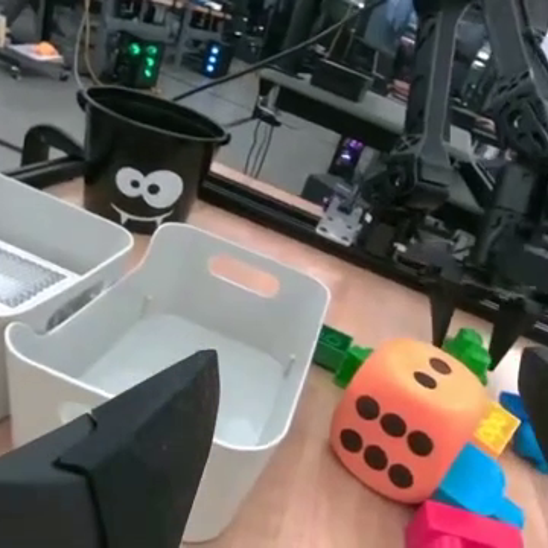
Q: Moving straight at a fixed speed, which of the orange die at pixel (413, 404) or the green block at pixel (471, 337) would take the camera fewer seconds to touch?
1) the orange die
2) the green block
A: 1) the orange die
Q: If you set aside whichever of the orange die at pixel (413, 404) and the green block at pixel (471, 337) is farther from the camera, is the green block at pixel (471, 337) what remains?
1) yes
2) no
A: 2) no
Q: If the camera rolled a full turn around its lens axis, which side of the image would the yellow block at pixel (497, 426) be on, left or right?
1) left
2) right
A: 2) right
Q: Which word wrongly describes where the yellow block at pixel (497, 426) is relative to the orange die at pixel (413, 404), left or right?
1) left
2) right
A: 1) left
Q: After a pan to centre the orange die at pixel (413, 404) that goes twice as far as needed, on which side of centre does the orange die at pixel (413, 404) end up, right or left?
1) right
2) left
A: 2) left
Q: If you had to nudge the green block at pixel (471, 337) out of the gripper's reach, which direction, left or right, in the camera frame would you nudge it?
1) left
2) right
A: 2) right
